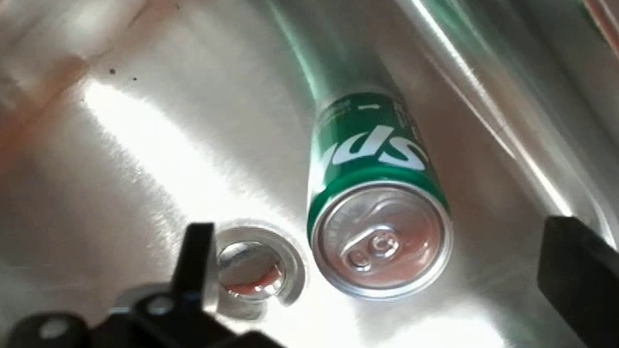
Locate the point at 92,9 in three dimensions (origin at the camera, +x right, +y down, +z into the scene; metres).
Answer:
(-0.094, -0.071, 0.257)

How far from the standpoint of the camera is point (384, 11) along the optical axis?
0.27 metres

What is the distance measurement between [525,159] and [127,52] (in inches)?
7.62

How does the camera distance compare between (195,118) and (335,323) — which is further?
(335,323)

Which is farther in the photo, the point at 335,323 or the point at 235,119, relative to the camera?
the point at 335,323

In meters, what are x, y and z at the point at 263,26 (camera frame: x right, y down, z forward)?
(-0.020, -0.064, 0.263)

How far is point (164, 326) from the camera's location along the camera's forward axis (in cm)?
10.8

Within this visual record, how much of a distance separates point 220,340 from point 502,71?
0.736 feet

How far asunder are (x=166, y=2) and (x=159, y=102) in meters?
0.04

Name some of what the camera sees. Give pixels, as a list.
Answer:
- can (372, 174)

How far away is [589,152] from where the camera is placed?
0.30 m

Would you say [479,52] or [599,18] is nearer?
[599,18]

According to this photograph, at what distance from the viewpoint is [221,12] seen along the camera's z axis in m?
0.26

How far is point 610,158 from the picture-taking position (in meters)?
0.29

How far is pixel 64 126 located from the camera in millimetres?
279

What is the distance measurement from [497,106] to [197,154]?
142mm

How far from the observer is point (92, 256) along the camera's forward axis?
306 millimetres

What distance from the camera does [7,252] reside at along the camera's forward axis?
12.04 inches
